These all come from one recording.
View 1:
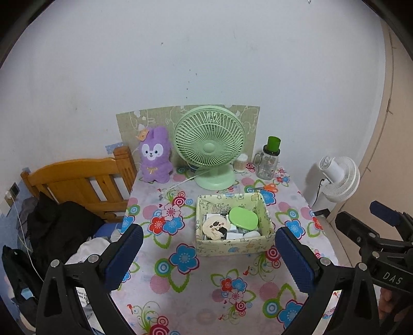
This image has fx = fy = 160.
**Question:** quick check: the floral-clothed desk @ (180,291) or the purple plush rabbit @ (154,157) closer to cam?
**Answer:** The floral-clothed desk.

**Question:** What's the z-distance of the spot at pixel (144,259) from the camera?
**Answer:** About 39.0 centimetres.

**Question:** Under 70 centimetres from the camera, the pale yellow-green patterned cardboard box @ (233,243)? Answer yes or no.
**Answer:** Yes.

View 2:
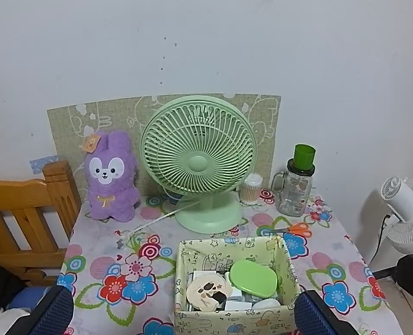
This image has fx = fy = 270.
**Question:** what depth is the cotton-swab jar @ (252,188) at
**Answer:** About 69.0 centimetres.

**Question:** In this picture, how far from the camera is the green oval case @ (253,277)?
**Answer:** About 44.2 centimetres.

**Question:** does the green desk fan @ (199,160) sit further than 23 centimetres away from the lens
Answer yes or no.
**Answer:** Yes.

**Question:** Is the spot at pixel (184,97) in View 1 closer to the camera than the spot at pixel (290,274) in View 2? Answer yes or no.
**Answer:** No.

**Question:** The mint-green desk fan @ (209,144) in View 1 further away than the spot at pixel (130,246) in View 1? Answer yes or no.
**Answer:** Yes.

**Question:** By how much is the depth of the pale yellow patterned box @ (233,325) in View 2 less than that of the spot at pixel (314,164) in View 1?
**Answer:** 50.0 centimetres.

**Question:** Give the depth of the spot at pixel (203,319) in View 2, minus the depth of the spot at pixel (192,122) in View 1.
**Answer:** -7.0 centimetres.

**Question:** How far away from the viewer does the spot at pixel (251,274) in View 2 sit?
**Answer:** About 44.8 centimetres.

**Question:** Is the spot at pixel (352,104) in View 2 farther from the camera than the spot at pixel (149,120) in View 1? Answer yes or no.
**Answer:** Yes.

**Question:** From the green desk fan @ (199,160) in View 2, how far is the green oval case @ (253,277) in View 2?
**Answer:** About 23.0 centimetres.

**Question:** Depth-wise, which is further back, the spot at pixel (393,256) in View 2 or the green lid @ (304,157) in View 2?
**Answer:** The spot at pixel (393,256) in View 2.

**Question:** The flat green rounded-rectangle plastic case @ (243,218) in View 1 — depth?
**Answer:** About 45.1 centimetres.

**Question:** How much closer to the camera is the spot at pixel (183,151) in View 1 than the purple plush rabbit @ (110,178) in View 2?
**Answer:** 11.6 centimetres.

